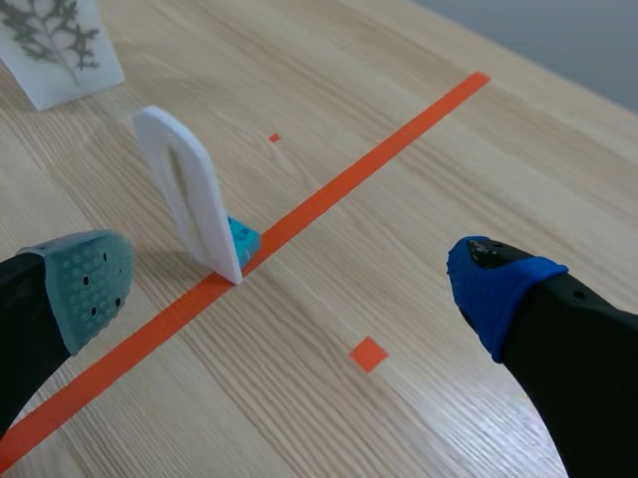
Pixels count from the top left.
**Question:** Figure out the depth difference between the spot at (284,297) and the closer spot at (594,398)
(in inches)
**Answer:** By about 8.7 inches.

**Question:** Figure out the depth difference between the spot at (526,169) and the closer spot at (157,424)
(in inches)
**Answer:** By about 4.7 inches.

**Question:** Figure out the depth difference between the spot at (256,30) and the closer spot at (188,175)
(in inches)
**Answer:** By about 9.4 inches.

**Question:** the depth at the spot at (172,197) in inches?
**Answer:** 10.0 inches, roughly.

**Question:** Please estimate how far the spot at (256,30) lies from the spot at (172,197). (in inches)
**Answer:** About 12.0 inches apart.

